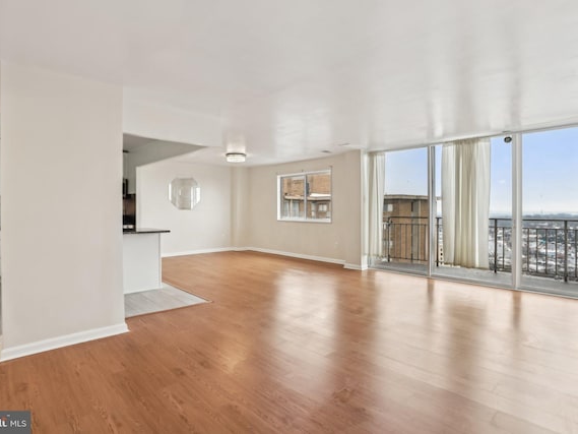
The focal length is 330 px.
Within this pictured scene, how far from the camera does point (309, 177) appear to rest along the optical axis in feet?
27.0

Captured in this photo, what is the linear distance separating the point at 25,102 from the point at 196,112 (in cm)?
169

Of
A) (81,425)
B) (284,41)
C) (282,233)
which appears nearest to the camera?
(81,425)

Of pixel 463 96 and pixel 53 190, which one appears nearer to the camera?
pixel 53 190

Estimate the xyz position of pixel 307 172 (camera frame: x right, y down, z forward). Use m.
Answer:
(0.45, -1.10, 8.07)

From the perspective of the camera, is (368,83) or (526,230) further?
(526,230)

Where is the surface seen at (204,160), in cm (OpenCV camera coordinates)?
(-205, -139, 799)

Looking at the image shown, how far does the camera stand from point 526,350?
2.85 m

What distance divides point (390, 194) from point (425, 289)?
222 centimetres

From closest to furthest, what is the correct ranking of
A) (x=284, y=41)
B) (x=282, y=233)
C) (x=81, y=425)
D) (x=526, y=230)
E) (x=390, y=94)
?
1. (x=81, y=425)
2. (x=284, y=41)
3. (x=390, y=94)
4. (x=526, y=230)
5. (x=282, y=233)

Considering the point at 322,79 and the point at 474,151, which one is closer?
the point at 322,79

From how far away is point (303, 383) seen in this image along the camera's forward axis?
229 centimetres

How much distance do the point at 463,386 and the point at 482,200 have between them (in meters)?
3.70

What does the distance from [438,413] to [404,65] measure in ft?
8.18

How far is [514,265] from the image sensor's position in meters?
4.98

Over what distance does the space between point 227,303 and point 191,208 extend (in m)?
4.83

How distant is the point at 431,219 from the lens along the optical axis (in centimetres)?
588

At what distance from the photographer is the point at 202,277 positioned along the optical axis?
579cm

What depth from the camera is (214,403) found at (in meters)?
2.05

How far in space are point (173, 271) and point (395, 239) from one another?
4668 mm

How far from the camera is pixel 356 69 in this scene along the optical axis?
276cm

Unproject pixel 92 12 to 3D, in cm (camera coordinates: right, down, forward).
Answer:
(-116, -120, 193)

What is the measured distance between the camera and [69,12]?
193cm
